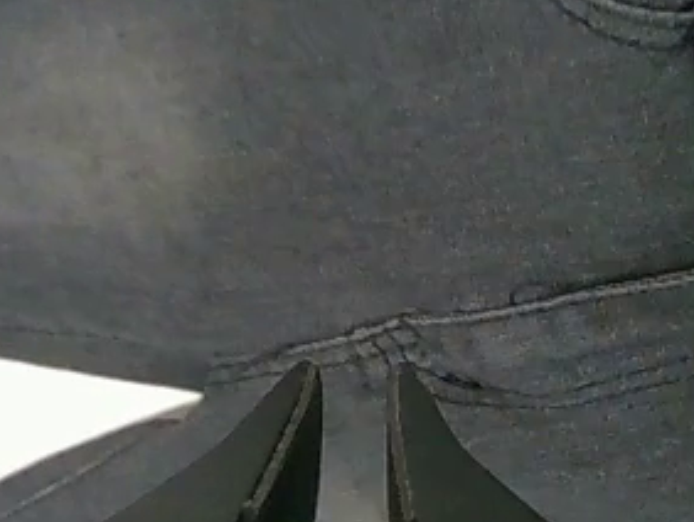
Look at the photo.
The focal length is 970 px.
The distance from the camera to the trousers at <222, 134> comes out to 31.5 cm.
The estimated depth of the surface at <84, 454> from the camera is 42.9 cm.
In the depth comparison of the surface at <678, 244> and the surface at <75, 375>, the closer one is the surface at <678, 244>.
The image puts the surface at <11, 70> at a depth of 34.4 cm.
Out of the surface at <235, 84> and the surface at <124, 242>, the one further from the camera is the surface at <124, 242>.
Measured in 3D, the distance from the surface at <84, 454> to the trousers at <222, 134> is 18.6 cm.
